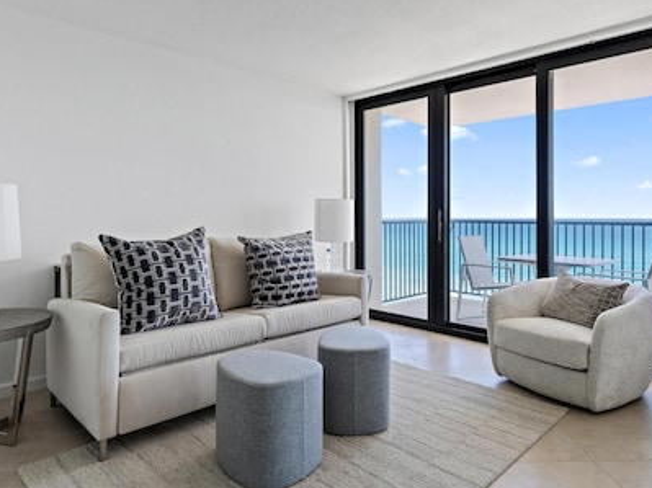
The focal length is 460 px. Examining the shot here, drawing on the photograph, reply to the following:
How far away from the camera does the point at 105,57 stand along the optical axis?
3.32m

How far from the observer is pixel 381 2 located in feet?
8.83

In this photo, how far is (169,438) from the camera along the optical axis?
2.44m

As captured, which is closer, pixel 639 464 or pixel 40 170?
pixel 639 464

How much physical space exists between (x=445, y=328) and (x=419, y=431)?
2076 millimetres

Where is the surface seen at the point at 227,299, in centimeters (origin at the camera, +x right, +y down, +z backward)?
(-66, 38, -328)

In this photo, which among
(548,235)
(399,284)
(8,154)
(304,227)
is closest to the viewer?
(8,154)

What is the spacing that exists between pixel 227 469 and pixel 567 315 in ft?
7.28

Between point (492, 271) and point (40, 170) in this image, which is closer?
point (40, 170)

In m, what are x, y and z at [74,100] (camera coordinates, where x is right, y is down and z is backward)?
(-1.68, -0.97, -3.21)

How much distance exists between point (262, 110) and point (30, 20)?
1780mm

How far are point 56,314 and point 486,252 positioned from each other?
3.91m

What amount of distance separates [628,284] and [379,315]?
2.57 meters

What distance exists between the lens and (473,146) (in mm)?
4649

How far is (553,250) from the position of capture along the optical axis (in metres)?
3.55

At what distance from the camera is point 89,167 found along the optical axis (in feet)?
10.8

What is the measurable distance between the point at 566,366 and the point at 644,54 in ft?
8.50

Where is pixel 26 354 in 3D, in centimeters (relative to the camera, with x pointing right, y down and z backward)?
(-147, 55, -245)

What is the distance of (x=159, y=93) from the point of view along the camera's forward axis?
11.7 ft

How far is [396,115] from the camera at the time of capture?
5.19 m

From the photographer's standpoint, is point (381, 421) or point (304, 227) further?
point (304, 227)

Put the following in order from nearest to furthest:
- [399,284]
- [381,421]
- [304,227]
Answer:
[381,421] < [304,227] < [399,284]

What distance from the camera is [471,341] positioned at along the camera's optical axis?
4.07m
